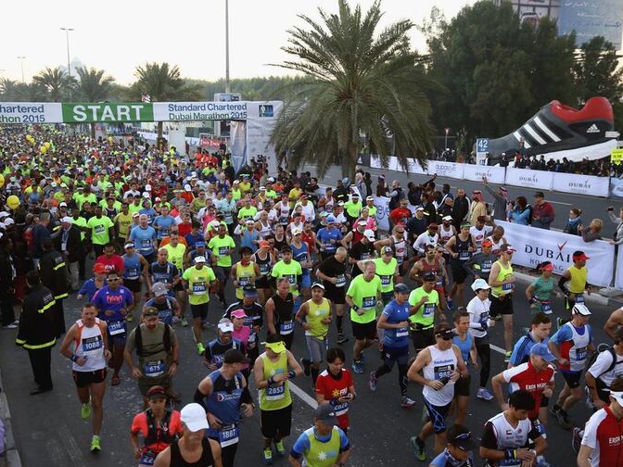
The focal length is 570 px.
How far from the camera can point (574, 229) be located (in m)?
13.7

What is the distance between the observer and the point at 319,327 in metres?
7.63

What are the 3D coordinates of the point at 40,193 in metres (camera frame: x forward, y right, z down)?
(18.40, -8.58, -1.28)

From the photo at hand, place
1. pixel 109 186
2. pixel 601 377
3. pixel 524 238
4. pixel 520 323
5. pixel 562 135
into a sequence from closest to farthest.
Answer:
pixel 601 377
pixel 520 323
pixel 524 238
pixel 109 186
pixel 562 135

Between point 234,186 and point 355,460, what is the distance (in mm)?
12785

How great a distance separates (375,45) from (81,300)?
12845 mm

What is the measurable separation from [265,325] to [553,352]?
16.8 feet

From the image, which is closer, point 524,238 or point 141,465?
point 141,465

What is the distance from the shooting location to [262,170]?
978 inches

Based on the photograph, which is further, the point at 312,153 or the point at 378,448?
the point at 312,153

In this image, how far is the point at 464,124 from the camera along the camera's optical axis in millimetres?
52110

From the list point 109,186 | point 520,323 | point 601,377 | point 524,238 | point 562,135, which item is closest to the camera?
point 601,377

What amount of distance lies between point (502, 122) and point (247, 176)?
34.9m

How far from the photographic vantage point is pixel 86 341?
665cm

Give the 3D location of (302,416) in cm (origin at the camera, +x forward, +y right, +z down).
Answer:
(740, -11, 237)

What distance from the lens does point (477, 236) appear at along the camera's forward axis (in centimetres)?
1136

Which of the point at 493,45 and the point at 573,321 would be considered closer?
the point at 573,321

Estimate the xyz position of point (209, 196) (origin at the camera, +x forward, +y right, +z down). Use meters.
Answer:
(16.47, -2.90, -1.05)

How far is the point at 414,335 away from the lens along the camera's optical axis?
313 inches

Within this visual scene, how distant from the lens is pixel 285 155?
22.3m

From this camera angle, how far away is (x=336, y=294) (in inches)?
385

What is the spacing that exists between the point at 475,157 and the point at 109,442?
130 feet

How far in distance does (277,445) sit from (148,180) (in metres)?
18.1
